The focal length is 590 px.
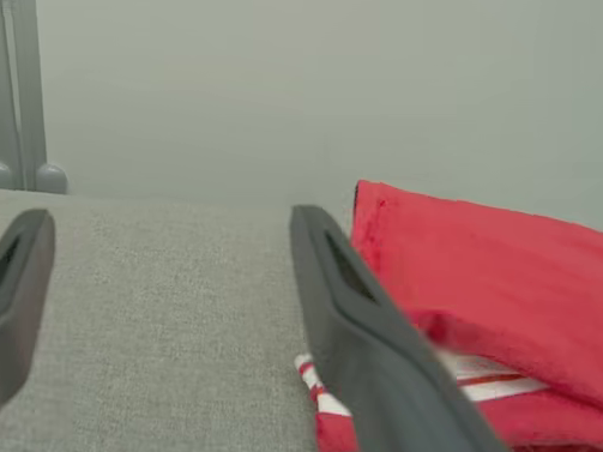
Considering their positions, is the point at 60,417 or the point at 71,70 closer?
the point at 60,417

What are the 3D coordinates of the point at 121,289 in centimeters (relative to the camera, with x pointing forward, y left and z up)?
(33.9, 10.4, -3.8)

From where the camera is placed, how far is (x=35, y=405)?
0.845ft

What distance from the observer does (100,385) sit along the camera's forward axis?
27.5 cm

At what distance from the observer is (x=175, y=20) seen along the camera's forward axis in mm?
643

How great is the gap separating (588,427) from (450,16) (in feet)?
1.697

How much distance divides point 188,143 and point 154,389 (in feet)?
1.588

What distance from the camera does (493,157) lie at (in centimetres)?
77.8

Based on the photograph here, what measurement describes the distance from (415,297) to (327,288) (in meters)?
0.200

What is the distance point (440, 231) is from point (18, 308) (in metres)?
0.289

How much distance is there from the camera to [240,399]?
0.949 ft

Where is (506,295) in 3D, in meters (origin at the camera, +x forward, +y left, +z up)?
(0.305, -0.091, -0.031)

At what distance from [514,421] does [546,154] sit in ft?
1.893

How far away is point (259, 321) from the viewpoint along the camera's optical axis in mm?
339

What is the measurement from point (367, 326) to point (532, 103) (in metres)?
0.721

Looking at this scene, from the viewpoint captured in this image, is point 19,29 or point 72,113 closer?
point 19,29

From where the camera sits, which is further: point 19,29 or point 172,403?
point 19,29

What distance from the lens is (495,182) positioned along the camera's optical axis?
2.616ft

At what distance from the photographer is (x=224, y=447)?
0.869 ft

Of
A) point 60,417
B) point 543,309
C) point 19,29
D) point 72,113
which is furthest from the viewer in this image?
point 72,113

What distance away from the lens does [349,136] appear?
743mm

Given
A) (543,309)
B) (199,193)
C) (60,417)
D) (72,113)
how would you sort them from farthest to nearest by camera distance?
1. (199,193)
2. (72,113)
3. (543,309)
4. (60,417)

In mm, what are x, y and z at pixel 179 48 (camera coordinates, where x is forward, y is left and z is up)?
(660, 137, 206)
